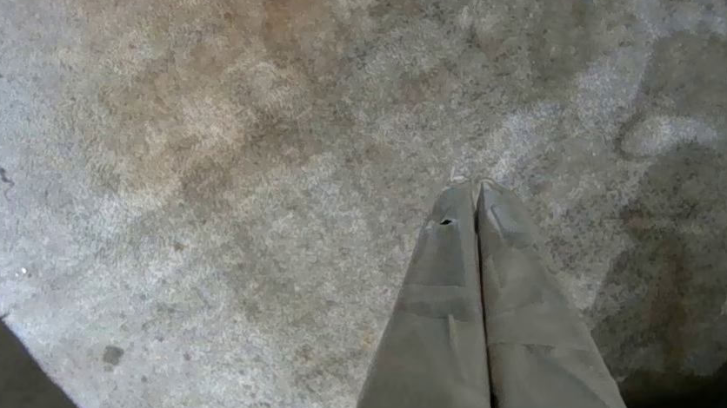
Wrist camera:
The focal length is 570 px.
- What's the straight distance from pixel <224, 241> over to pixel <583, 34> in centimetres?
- Roughly 34.7 cm
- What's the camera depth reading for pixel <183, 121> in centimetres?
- Roughly 49.3 cm
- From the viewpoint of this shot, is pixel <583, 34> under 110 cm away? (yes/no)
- Yes
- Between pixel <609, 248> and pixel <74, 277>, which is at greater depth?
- Pixel <74, 277>
